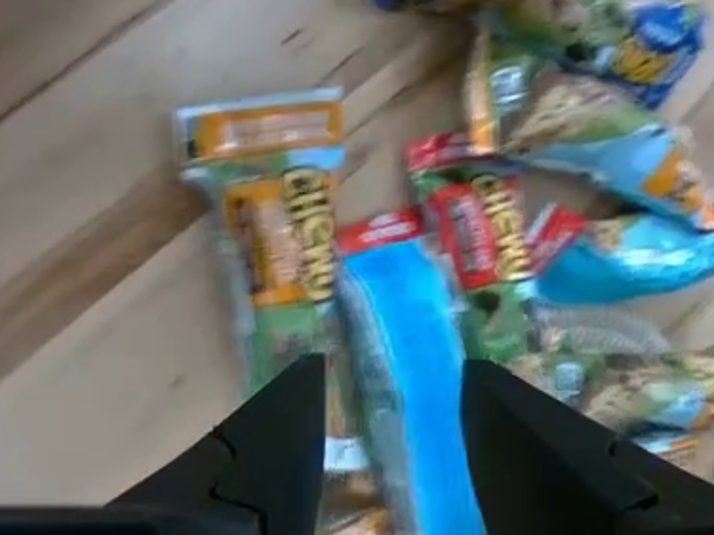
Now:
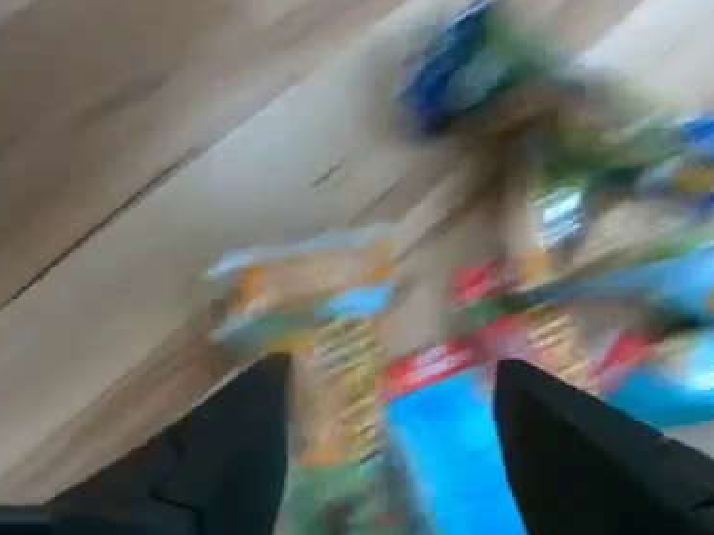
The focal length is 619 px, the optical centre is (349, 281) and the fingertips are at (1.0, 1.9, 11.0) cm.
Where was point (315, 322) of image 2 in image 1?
[273, 174]
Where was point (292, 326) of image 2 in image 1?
[251, 175]
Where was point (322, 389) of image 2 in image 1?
[278, 236]
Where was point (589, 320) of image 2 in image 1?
[529, 195]
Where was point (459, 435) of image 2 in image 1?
[408, 291]
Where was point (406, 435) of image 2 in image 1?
[359, 289]
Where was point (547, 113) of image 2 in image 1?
out of view
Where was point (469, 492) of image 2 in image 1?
[414, 340]
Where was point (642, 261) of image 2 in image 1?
[583, 140]
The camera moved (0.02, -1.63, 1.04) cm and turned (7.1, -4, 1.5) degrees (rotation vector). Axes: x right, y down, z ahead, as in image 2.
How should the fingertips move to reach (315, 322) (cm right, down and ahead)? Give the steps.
Match in image 1: (273, 174)
Lens distortion: small
Corrected for the turn = (273, 174) rotated by (-7.1, 4, -1.5) degrees = (316, 254)
Shift in y = 254 - 322 = -68 px
Pixels from centre = 254 - 281 = -27 px
Depth = (focal length * move down - pixels from centre * move ahead) / shift = (619 * (-1.63) - (-27) * 1.04) / (-68) = (-1008.97 - (-28.08)) / (-68) = -980.89 / (-68) = 14.4 cm
Right of the camera = (x - centre x) * depth / focal length = (315 - 349) * 14.4 / 619 = -0.8 cm
Down from the camera = (y - centre y) * depth / focal length = (322 - 281) * 14.4 / 619 = 1.0 cm
Offset = (right, down, depth) - fingertips = (-0.8, 1.0, 14.4) - (1.0, 1.9, 11.0) = (-1.8, -0.9, 3.4) cm
If I closed now, would that point be between the fingertips? no
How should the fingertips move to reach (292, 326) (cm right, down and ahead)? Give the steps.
Match in image 1: (251, 175)
Lens distortion: small
Corrected for the turn = (251, 175) rotated by (-7.1, 4, -1.5) degrees = (294, 255)
Shift in y = 255 - 326 = -71 px
Pixels from centre = 255 - 281 = -26 px
Depth = (focal length * move down - pixels from centre * move ahead) / shift = (619 * (-1.63) - (-26) * 1.04) / (-71) = (-1008.97 - (-27.04)) / (-71) = -981.93 / (-71) = 13.8 cm
Right of the camera = (x - centre x) * depth / focal length = (292 - 349) * 13.8 / 619 = -1.3 cm
Down from the camera = (y - centre y) * depth / focal length = (326 - 281) * 13.8 / 619 = 1.0 cm
Offset = (right, down, depth) - fingertips = (-1.3, 1.0, 13.8) - (1.0, 1.9, 11.0) = (-2.3, -0.9, 2.8) cm
If I closed now, would that point be between the fingertips? no
